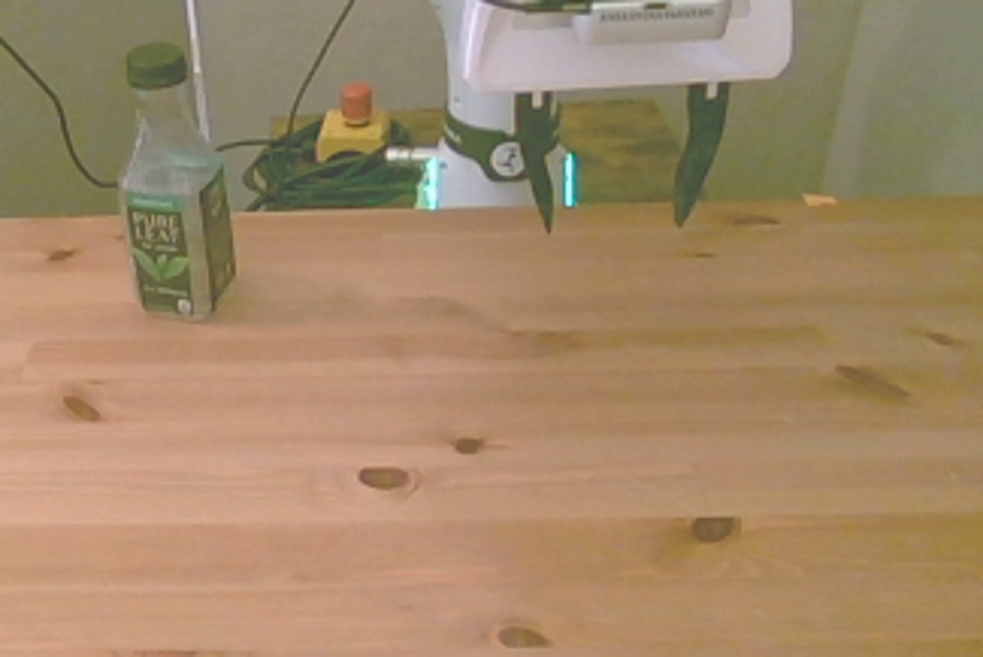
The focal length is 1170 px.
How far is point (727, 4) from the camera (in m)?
0.686
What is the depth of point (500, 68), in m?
0.701
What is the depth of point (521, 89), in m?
0.708
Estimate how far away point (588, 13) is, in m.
0.689
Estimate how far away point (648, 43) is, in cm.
69.4
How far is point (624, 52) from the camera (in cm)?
69.7
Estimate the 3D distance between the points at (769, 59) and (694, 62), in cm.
4.5
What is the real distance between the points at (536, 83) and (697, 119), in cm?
10.5
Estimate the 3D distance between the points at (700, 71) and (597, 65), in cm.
6.2
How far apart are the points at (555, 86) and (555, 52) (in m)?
0.021
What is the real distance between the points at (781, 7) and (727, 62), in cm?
4.2
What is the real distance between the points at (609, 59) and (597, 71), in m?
0.010
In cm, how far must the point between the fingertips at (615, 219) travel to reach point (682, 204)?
4.3
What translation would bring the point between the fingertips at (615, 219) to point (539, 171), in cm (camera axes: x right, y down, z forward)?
-5.4, -2.9, -2.7
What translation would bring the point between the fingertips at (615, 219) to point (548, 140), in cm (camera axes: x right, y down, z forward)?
-5.0, -4.7, -3.6
